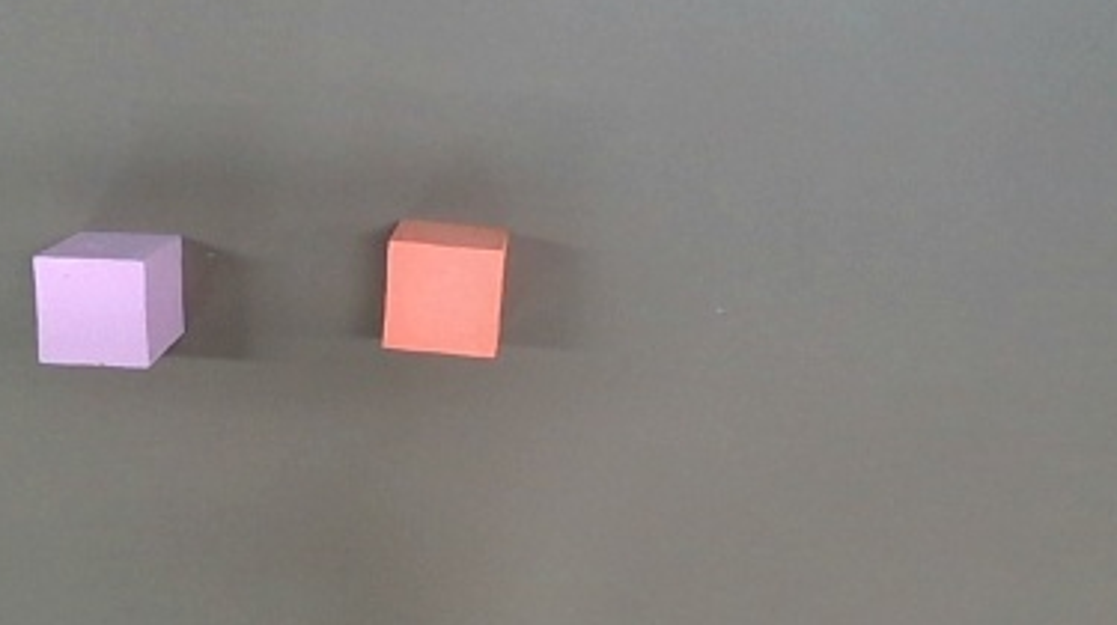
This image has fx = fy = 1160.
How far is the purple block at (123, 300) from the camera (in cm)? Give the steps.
True size ~ 7.7 cm
Edges: (37, 300), (183, 300)
Size in the image = 183 - 37 = 146 px
Distance from the camera = focal length * true size / size in the image = 1160 * 7.7 / 146 = 61.2 cm
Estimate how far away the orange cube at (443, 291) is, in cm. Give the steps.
True size ~ 7.3 cm
Edges: (438, 353), (450, 223)
Size in the image = sqrt((450 - 438)**2 + (353 - 223)**2) = 131 px
Distance from the camera = focal length * true size / size in the image = 1160 * 7.3 / 131 = 64.6 cm
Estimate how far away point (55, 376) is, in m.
0.689
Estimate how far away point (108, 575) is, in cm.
72.0
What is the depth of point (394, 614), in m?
0.724
